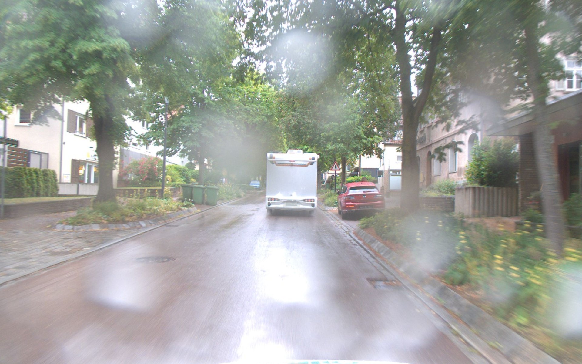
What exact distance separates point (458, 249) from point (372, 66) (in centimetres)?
1002

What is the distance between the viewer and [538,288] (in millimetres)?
4747

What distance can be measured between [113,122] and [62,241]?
19.1 ft

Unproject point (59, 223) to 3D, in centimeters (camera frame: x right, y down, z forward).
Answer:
(-687, 123, 1420)

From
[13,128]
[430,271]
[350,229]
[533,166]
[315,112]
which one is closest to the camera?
[430,271]

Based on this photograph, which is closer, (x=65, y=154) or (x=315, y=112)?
(x=65, y=154)

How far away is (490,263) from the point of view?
6135 mm

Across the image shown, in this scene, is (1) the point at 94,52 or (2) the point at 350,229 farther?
(2) the point at 350,229

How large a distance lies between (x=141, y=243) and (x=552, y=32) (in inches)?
377

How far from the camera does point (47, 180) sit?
23.2 m

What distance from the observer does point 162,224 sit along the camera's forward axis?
16.6 metres

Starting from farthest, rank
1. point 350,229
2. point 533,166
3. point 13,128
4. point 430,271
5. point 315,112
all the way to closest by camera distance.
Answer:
1. point 315,112
2. point 13,128
3. point 533,166
4. point 350,229
5. point 430,271

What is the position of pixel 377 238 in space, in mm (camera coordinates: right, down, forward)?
(1996, 1382, 11965)

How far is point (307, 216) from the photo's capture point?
20.8m

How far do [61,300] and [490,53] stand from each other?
32.1 feet

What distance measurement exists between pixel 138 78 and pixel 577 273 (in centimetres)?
1822

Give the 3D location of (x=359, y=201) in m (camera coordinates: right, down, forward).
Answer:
(2.56, 0.85, 19.79)

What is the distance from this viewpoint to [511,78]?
12461mm

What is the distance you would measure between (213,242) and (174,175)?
99.7 feet

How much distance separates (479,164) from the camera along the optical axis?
20369 mm

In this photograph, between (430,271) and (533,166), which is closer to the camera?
(430,271)

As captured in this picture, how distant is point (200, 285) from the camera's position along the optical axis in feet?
23.3

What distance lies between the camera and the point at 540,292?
15.4ft
